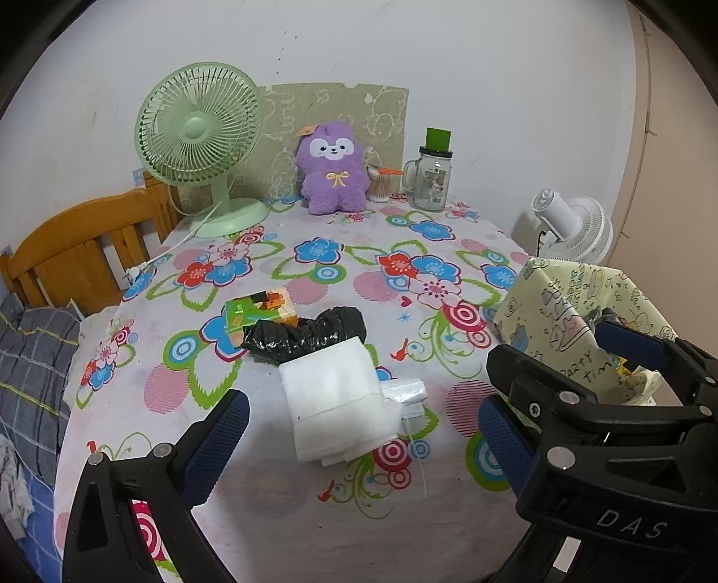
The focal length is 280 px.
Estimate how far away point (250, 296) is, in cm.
28.2
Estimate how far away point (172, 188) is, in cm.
48.6
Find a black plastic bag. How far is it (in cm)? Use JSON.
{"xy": [270, 341], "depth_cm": 22.5}
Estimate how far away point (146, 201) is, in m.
0.46
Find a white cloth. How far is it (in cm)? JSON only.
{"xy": [342, 415], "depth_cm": 18.1}
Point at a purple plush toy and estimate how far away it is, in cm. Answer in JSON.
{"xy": [330, 160], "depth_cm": 48.1}
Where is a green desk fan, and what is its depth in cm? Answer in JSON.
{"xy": [198, 124], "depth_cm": 27.8}
